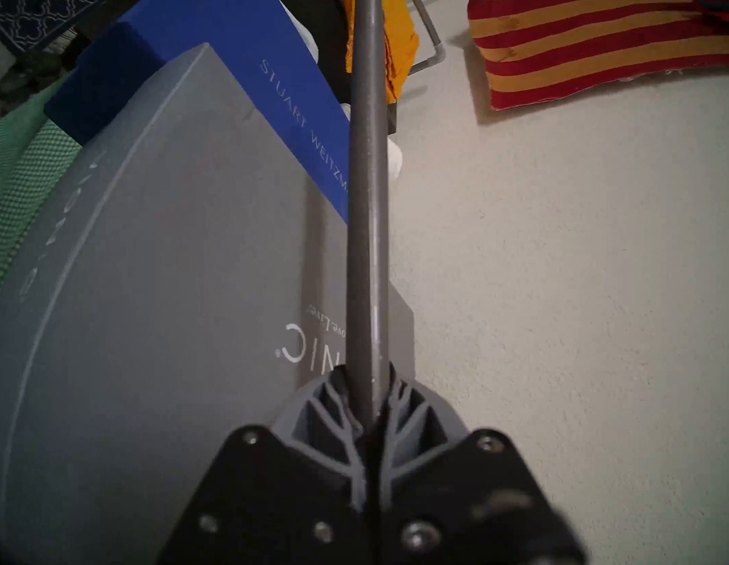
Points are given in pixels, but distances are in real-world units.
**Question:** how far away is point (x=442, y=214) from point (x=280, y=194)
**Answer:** Approx. 12.5 inches.

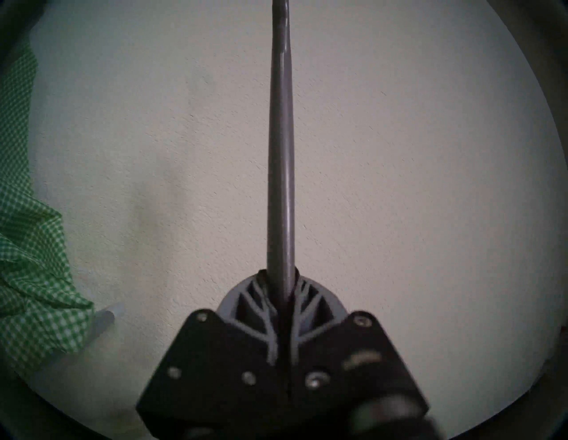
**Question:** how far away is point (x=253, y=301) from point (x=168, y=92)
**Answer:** Approx. 11.5 inches.

